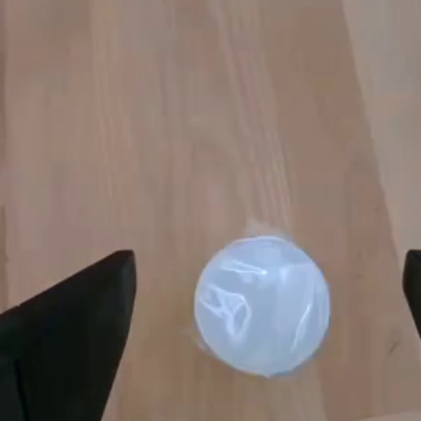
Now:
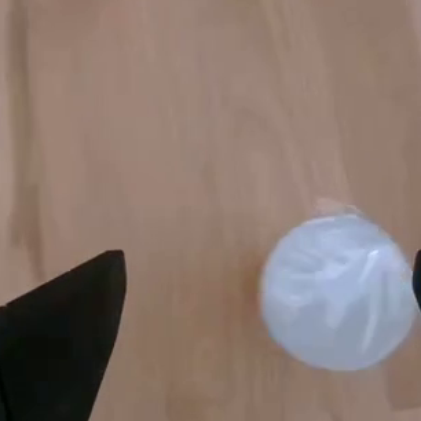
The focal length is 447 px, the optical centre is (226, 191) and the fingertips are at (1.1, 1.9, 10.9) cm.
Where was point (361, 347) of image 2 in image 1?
[289, 350]
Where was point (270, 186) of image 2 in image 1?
[219, 212]
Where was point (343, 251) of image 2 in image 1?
[268, 266]
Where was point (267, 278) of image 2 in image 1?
[199, 291]
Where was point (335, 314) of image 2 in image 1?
[263, 322]
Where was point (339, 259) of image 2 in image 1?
[264, 274]
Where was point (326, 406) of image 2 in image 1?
[267, 417]
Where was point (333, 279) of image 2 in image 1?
[260, 291]
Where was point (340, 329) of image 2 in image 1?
[269, 336]
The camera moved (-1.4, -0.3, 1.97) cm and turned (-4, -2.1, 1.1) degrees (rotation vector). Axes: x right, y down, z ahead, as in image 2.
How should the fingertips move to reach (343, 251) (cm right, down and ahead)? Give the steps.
Same point in image 1: (268, 266)
Lens distortion: small
With the camera's turn undone = (268, 266) rotated by (4, 2.1, -1.1) degrees = (285, 234)
Parallax in x = 285 - 343 = -58 px
Pixels from centre = 285 - 226 = 59 px
Depth = (focal length · move right - pixels from centre · move ahead) / parallax = (447 · (-1.4) - 59 · 1.97) / (-58) = (-625.8 - 116.23) / (-58) = -742.03 / (-58) = 12.8 cm
Right of the camera = (x - centre x) · depth / focal length = (343 - 226) · 12.8 / 447 = 3.4 cm
Down from the camera = (y - centre y) · depth / focal length = (251 - 191) · 12.8 / 447 = 1.7 cm
Offset = (right, down, depth) - fingertips = (3.4, 1.7, 12.8) - (1.1, 1.9, 10.9) = (2.3, -0.2, 1.9) cm
Is that point where the fingertips would close? no
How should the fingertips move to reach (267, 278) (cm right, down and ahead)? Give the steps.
Same point in image 1: (199, 291)
Lens distortion: small
With the camera's turn undone = (199, 291) rotated by (4, 2.1, -1.1) degrees = (217, 259)
Parallax in x = 217 - 267 = -50 px
Pixels from centre = 217 - 226 = -9 px
Depth = (focal length · move right - pixels from centre · move ahead) / parallax = (447 · (-1.4) - (-9) · 1.97) / (-50) = (-625.8 - (-17.73)) / (-50) = -608.07 / (-50) = 12.2 cm
Right of the camera = (x - centre x) · depth / focal length = (267 - 226) · 12.2 / 447 = 1.1 cm
Down from the camera = (y - centre y) · depth / focal length = (278 - 191) · 12.2 / 447 = 2.4 cm
Offset = (right, down, depth) - fingertips = (1.1, 2.4, 12.2) - (1.1, 1.9, 10.9) = (0.0, 0.5, 1.3) cm
Is that point where the fingertips would close? maybe
